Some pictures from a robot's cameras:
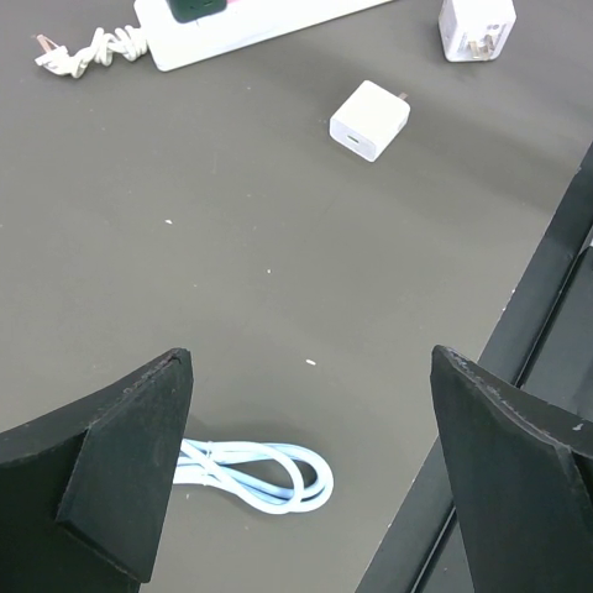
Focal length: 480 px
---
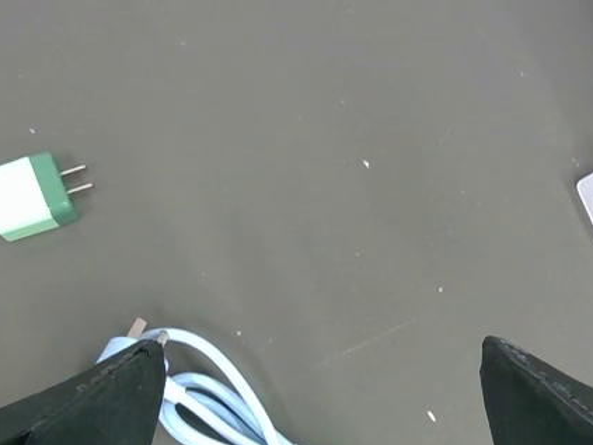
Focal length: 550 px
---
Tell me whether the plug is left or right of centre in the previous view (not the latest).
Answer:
Right
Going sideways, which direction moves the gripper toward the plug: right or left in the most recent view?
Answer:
Left
